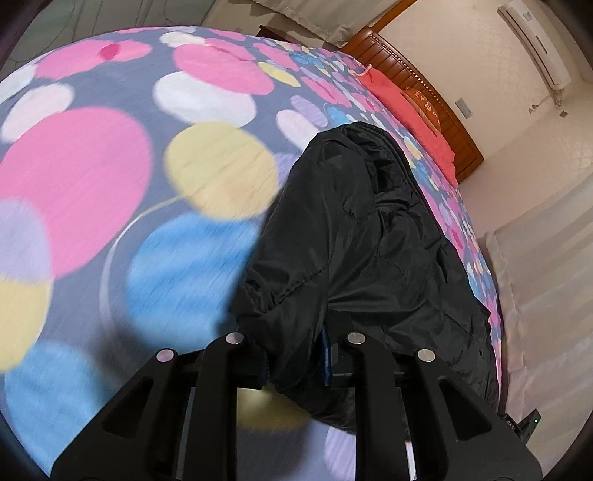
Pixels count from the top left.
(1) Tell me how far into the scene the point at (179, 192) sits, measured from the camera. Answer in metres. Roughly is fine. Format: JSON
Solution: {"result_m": 0.14}
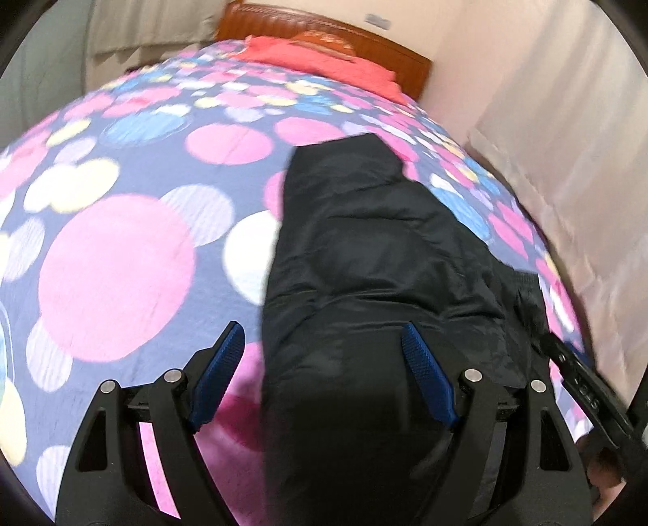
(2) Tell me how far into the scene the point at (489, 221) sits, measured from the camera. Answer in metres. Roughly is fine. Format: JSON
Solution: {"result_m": 0.45}
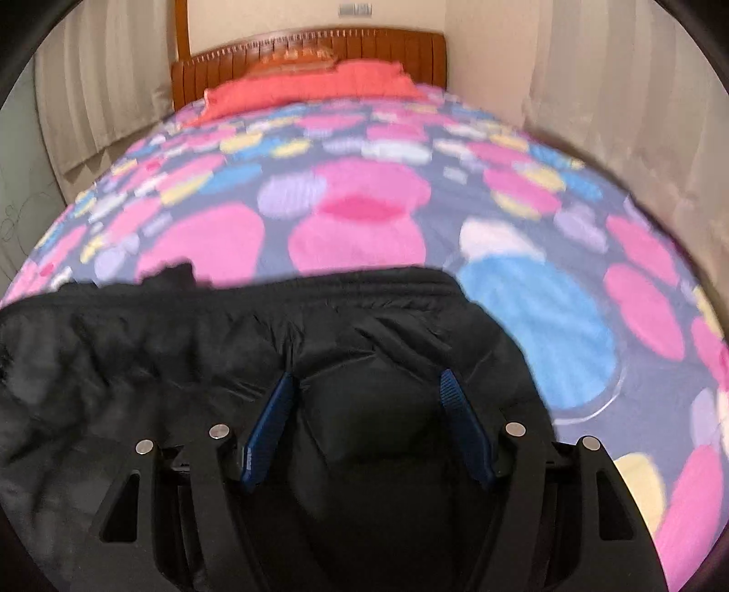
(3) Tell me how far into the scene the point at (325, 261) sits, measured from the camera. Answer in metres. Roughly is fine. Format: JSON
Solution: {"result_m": 0.22}
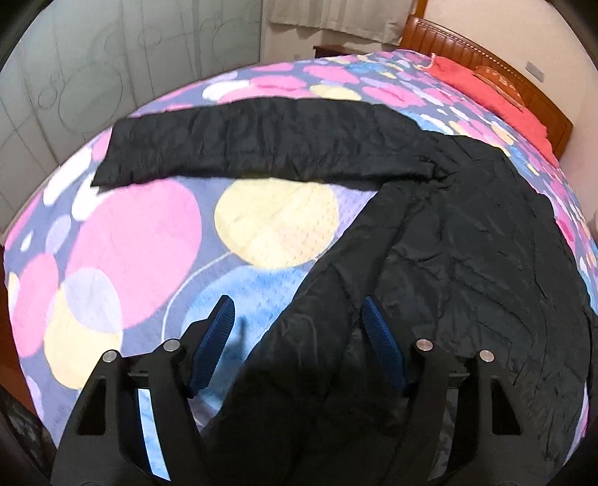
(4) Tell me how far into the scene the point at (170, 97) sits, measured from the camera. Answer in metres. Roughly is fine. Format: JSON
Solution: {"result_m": 0.30}
